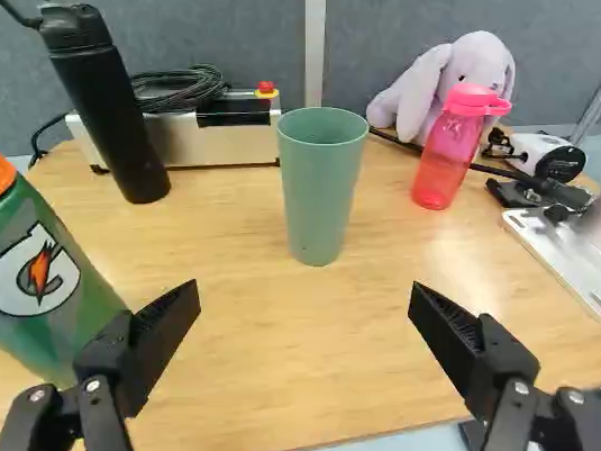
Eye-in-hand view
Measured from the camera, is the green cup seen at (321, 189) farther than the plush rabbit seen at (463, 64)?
No.
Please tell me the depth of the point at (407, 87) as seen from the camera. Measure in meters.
0.507 m.
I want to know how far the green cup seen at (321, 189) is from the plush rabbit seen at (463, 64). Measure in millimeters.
374 mm.
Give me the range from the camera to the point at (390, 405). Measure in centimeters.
22.9 cm.
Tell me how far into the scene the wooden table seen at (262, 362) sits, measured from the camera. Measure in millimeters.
257 mm.
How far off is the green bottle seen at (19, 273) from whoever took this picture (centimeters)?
15.1 cm.
